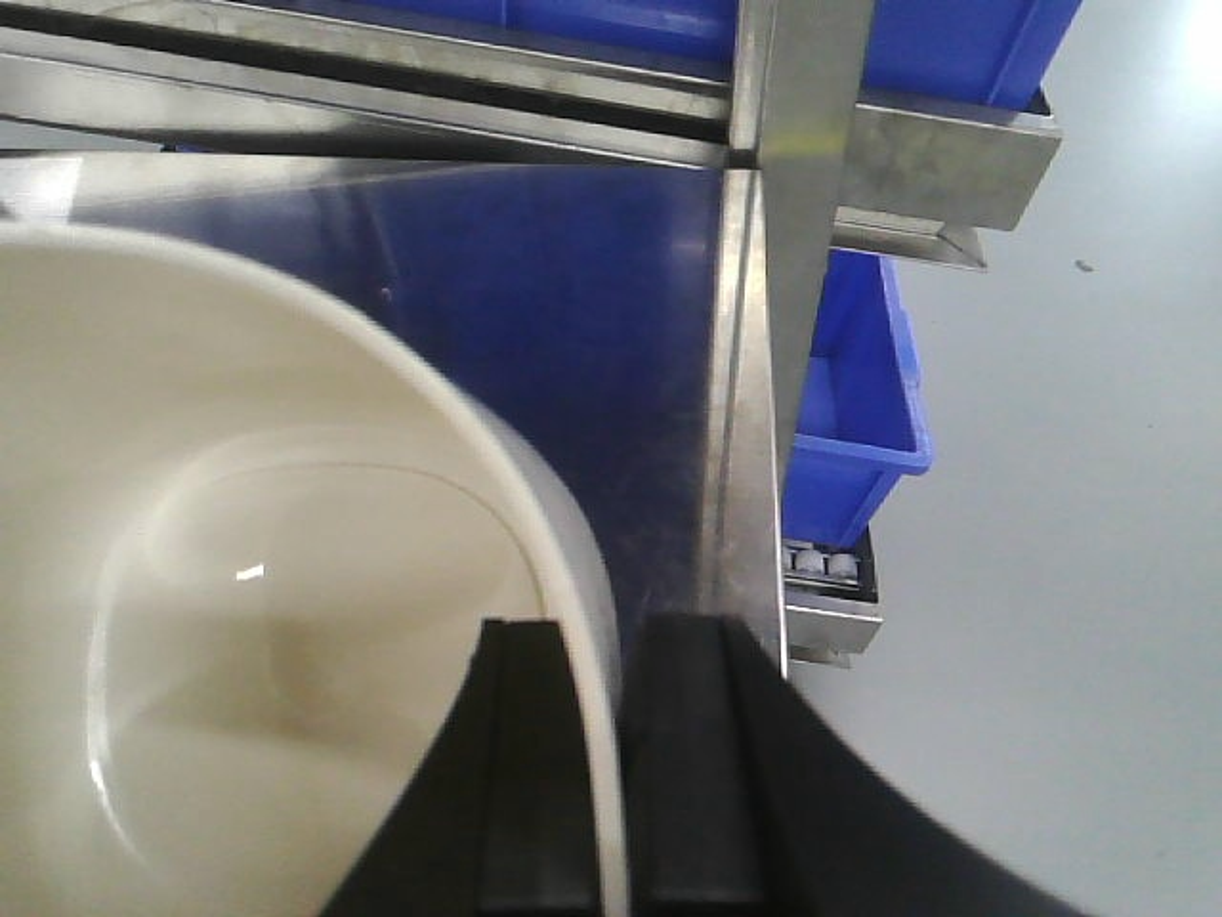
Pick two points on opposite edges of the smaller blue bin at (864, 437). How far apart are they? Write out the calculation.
Actual size ~ 34.2 cm
Opposite edges: (844, 546), (895, 281)
Size in the image = sqrt((895 - 844)**2 + (546 - 281)**2) = 270 px
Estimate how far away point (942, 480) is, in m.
1.54
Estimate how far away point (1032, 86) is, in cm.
57.0
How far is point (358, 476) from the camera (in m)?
0.17
